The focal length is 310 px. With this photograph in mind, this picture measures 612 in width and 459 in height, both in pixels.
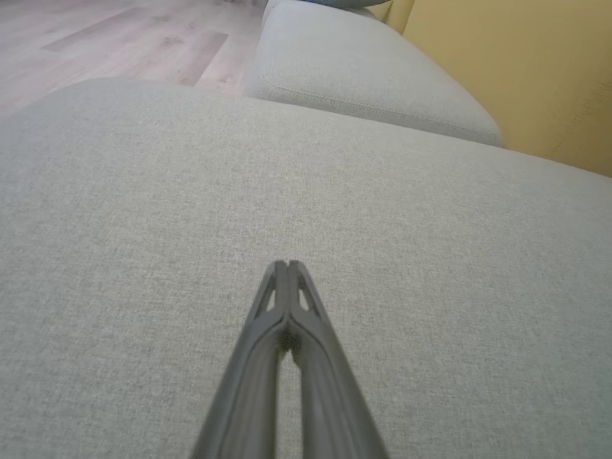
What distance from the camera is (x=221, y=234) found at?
0.705 feet

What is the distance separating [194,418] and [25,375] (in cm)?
8.3

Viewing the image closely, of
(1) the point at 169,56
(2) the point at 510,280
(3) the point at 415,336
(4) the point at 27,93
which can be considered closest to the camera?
(3) the point at 415,336

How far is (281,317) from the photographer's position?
7.7 centimetres

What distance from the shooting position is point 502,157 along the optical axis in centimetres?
43.4

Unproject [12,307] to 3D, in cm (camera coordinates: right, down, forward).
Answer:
(-15.6, 4.1, 14.9)

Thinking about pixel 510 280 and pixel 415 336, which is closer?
pixel 415 336

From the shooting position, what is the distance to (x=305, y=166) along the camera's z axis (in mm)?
296

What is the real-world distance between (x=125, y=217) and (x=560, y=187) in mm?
477

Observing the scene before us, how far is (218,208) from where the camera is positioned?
0.763ft

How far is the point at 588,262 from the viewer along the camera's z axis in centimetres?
28.4

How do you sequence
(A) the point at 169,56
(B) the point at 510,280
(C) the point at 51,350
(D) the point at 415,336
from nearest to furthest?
1. (C) the point at 51,350
2. (D) the point at 415,336
3. (B) the point at 510,280
4. (A) the point at 169,56

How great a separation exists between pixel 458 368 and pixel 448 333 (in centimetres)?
2.2

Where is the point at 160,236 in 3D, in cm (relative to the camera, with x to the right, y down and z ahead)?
(-9.8, 0.5, 20.2)

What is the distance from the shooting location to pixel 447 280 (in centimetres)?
23.0

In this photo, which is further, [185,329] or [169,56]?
[169,56]

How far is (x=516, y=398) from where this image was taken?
184 millimetres

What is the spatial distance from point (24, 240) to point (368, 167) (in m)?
0.284

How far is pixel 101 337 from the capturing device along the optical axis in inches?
5.94

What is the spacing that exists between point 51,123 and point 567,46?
867 millimetres

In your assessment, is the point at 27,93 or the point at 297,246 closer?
the point at 297,246

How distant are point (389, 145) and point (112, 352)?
34.3cm

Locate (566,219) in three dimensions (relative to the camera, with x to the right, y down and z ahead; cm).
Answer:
(26.9, -1.0, 33.1)
